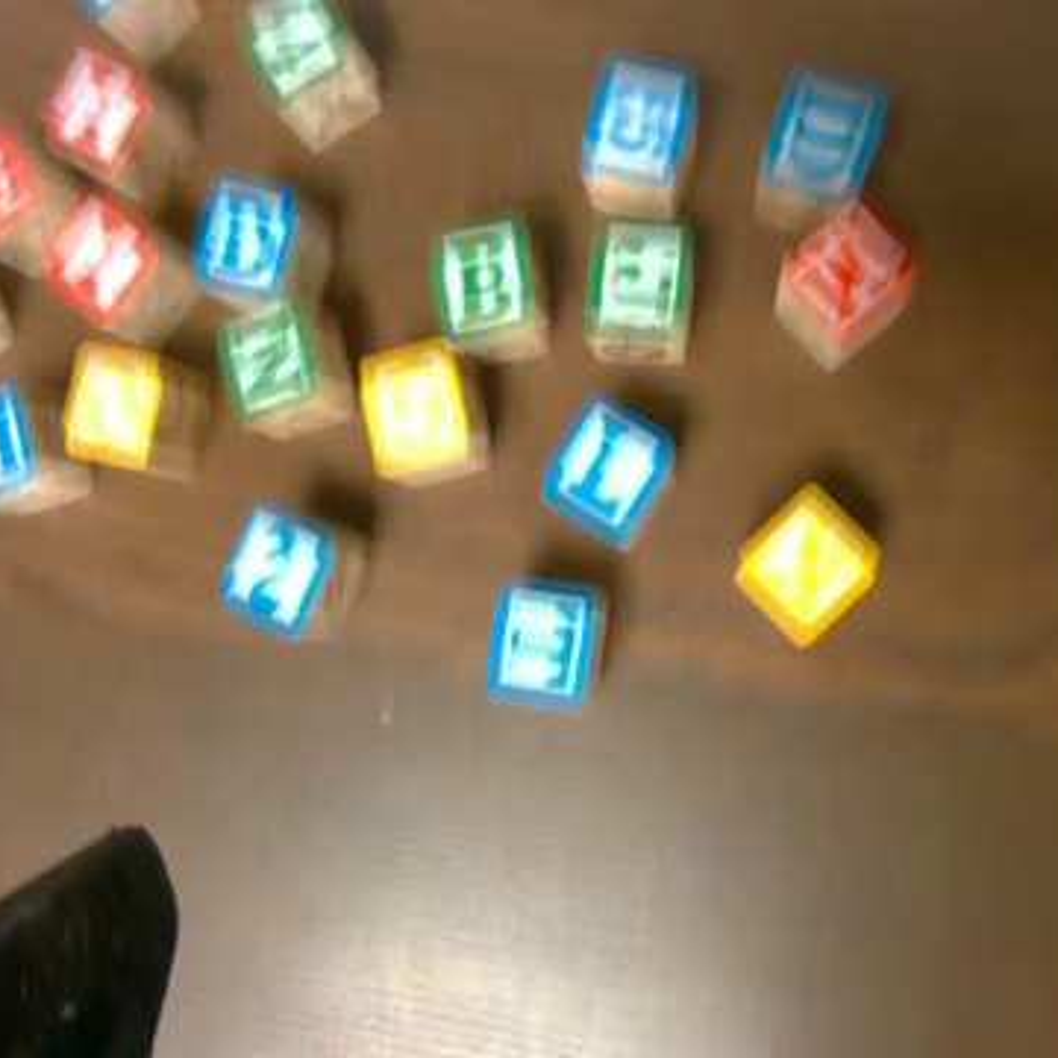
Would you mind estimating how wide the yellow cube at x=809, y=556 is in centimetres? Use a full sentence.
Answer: The true width of the yellow cube at x=809, y=556 is 3.8 cm.
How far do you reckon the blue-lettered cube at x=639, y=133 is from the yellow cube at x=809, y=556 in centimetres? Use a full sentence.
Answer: The 3D distance between the blue-lettered cube at x=639, y=133 and the yellow cube at x=809, y=556 comes to 14.1 cm.
